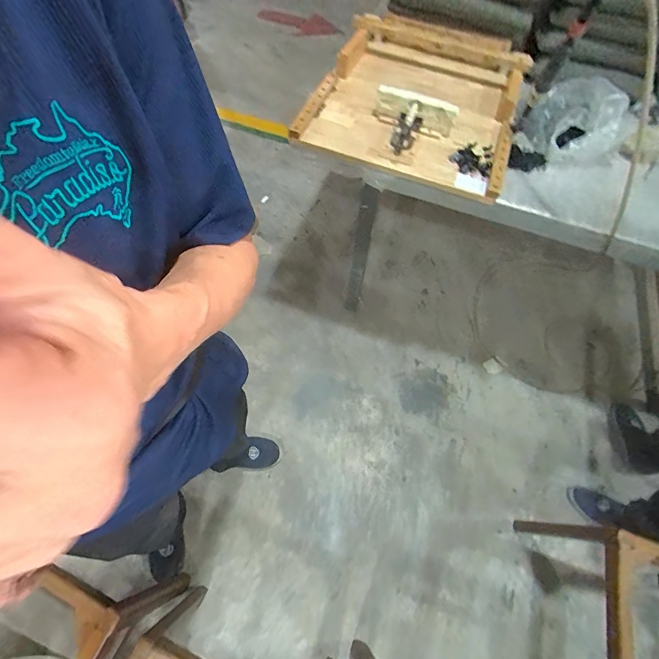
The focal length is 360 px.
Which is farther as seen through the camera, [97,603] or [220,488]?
[220,488]

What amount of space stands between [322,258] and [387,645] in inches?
55.32

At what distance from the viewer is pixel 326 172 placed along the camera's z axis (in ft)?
5.660

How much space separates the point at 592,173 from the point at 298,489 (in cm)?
124.3

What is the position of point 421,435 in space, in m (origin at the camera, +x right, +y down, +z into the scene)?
(0.341, 0.393, 1.318)

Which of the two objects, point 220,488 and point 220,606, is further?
point 220,488

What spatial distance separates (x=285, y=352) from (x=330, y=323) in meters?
0.235

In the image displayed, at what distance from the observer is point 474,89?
107.9 cm

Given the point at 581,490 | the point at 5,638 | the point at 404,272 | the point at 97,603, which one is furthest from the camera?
the point at 404,272

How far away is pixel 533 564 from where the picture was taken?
1.158 metres

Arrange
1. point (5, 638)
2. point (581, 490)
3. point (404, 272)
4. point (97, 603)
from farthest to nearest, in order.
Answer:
point (404, 272), point (581, 490), point (5, 638), point (97, 603)

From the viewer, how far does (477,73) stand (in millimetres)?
1073

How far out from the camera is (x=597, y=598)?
107.4 centimetres

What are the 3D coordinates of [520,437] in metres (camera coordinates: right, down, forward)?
(0.700, 0.397, 1.309)

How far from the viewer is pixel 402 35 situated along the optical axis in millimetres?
1093

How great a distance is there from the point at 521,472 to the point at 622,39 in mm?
1298

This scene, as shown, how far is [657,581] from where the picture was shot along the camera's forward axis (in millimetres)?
1118

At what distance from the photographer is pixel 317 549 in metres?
1.143

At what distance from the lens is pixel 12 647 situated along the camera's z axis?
3.200 ft

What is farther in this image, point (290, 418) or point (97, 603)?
point (290, 418)

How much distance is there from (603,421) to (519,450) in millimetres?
357

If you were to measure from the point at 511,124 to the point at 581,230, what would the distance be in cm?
36.5

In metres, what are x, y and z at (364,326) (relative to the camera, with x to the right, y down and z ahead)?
(0.152, -0.011, 1.530)
